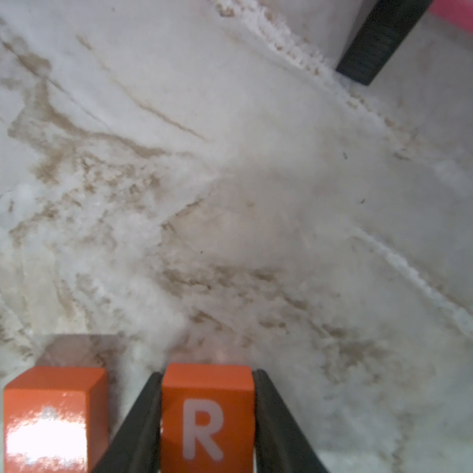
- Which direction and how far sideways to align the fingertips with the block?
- 2 in left
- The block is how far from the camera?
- 3 in
